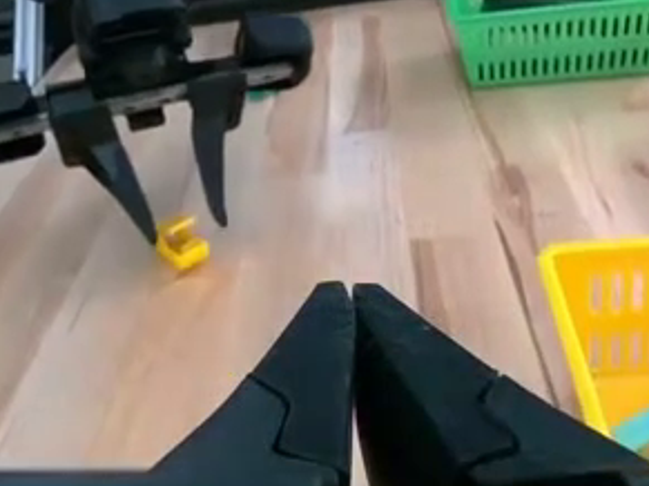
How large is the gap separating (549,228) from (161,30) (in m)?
0.217

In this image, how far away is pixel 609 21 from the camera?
1.497ft

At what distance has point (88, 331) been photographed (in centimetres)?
34.6

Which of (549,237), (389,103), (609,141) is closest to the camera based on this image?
(549,237)

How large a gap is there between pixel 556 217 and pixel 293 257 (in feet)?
0.438

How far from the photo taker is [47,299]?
0.371m

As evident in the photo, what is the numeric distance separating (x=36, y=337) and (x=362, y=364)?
0.966 feet

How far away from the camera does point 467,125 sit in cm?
46.0

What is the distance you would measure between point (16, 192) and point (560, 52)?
371 mm

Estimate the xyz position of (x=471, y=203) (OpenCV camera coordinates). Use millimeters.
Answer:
(78, -21, 388)

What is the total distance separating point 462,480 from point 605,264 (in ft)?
0.693

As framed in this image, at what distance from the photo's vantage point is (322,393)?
72 millimetres

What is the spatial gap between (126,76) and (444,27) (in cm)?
33.4

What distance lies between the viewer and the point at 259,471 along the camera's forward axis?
0.058 meters

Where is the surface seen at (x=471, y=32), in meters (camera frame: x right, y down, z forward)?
(0.096, -0.138, 0.471)

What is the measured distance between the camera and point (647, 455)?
235 millimetres

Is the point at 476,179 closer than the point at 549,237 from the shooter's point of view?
No

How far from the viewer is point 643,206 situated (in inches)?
14.35

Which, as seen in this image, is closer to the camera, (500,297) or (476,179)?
(500,297)

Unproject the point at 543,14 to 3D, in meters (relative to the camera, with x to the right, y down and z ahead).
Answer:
(0.138, -0.145, 0.457)

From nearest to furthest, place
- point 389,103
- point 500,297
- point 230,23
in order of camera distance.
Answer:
point 500,297
point 389,103
point 230,23

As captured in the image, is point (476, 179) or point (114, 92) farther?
point (476, 179)

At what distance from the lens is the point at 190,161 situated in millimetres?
474
